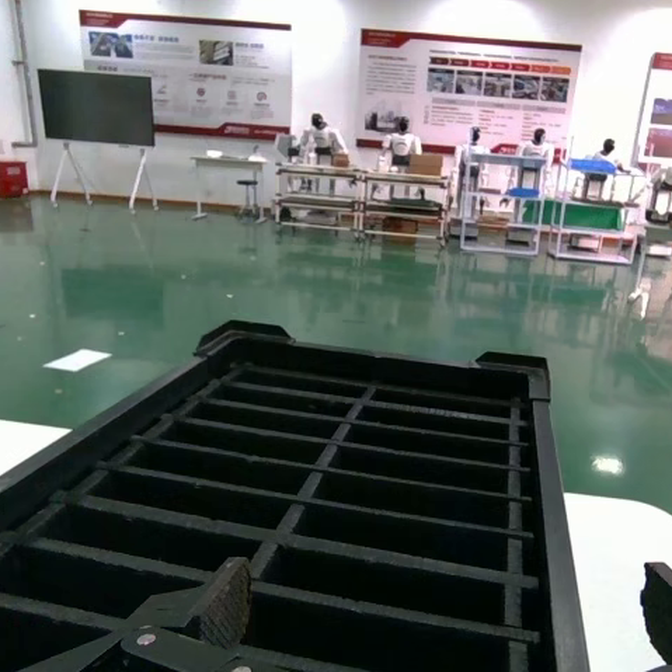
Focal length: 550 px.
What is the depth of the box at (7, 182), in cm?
627.3
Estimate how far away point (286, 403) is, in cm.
50.9
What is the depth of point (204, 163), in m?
6.452
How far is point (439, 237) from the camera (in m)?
6.001
